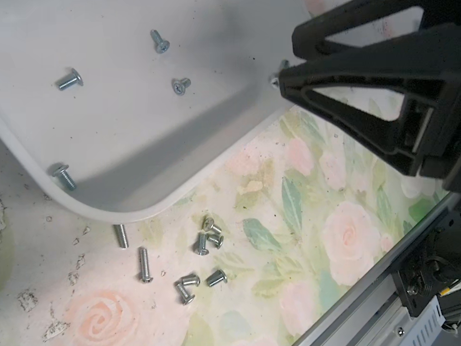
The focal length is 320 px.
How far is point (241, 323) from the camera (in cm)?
28.0
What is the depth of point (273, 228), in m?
0.31
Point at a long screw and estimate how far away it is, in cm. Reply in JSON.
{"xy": [143, 264], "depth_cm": 23.6}
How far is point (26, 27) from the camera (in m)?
0.21
